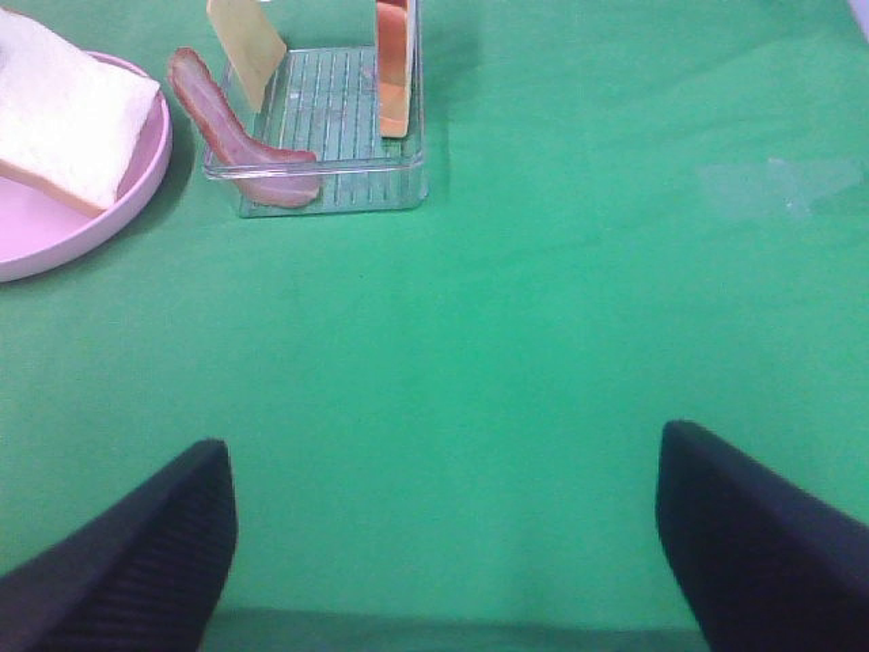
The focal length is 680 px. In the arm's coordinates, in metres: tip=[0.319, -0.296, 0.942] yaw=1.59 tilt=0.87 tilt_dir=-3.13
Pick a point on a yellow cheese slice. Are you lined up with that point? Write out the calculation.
Yellow cheese slice: at (254, 48)
Spot straight below the gripper: (421, 597)
Error right in the image ≈ -0.117 m
Error up in the image ≈ 0.356 m
Image right, in the arm's axes = (cos(yaw), sin(yaw)) = (cos(1.59), sin(1.59)) = (-0.019, 1.000)
Image up, in the arm's axes = (-sin(yaw), cos(yaw)) = (-1.000, -0.019)
Move = error right × image right + error up × image up = -0.117 × (-0.019, 1.000) + 0.356 × (-1.000, -0.019) = (-0.354, -0.124) m
New position = tip + move = (0.319, -0.296) + (-0.354, -0.124) = (-0.035, -0.420) m
Distance to move = √((-0.354)² + (-0.124)²) = 0.375 m
Lined up (within 0.02 m)? 0.375 ≥ 0.02, so no
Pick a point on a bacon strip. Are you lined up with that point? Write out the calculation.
Bacon strip: at (200, 95)
Spot straight below the gripper: (421, 597)
Error right in the image ≈ -0.127 m
Error up in the image ≈ 0.260 m
Image right, in the arm's axes = (cos(yaw), sin(yaw)) = (cos(1.59), sin(1.59)) = (-0.019, 1.000)
Image up, in the arm's axes = (-sin(yaw), cos(yaw)) = (-1.000, -0.019)
Move = error right × image right + error up × image up = -0.127 × (-0.019, 1.000) + 0.260 × (-1.000, -0.019) = (-0.258, -0.132) m
New position = tip + move = (0.319, -0.296) + (-0.258, -0.132) = (0.061, -0.428) m
Distance to move = √((-0.258)² + (-0.132)²) = 0.290 m
Lined up (within 0.02 m)? 0.290 ≥ 0.02, so no
